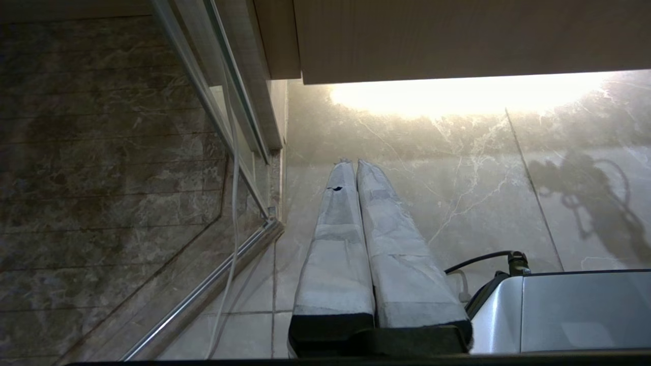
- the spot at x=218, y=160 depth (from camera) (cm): 68
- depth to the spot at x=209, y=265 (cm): 57
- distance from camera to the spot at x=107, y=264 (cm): 57
